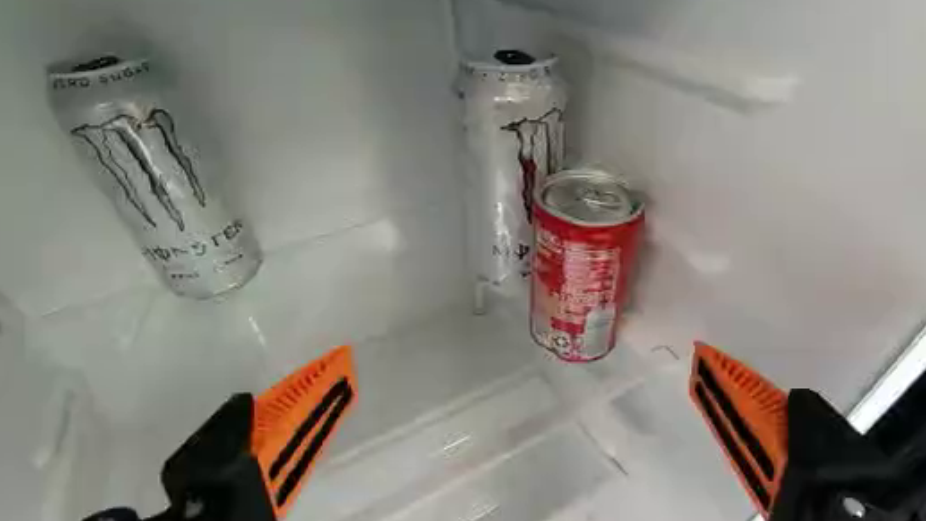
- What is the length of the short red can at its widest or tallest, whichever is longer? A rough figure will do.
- ~11 cm
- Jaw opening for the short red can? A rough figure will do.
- ~5 cm
